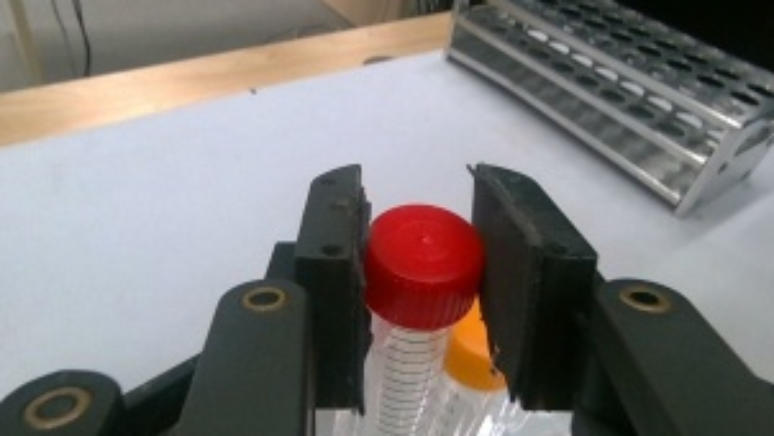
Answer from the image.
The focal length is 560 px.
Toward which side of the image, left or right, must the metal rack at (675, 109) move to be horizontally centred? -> left
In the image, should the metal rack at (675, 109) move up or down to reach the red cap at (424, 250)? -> down
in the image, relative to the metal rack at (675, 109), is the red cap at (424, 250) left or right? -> left
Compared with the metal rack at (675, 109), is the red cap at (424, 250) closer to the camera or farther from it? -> closer
